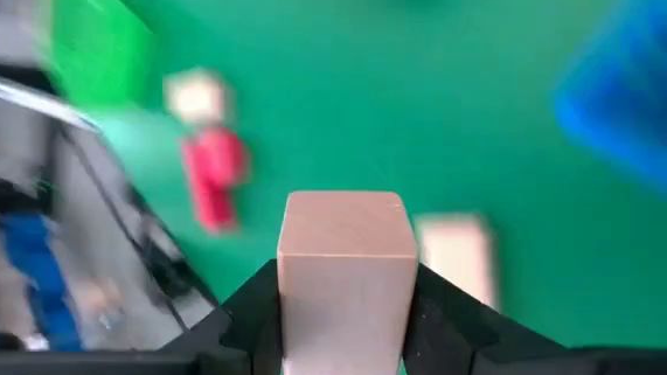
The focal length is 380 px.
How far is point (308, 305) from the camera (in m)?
0.085
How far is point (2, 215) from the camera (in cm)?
63.4
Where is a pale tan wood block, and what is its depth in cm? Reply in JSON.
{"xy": [346, 245], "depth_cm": 8.0}
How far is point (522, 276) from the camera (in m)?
0.181
